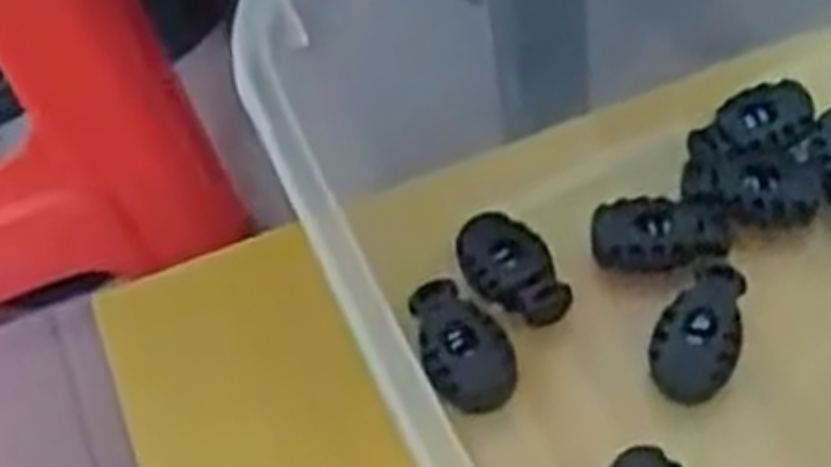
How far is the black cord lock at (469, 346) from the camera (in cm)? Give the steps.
Opposite edges: (429, 281), (494, 410)
Real span ≈ 2.9 cm
Apparent span = sqrt((494 - 429)^2 + (410 - 281)^2) = 144 px
Focal length ≈ 1430 px
Distance = focal length * real span / apparent span = 1430 * 2.9 / 144 = 28.8 cm
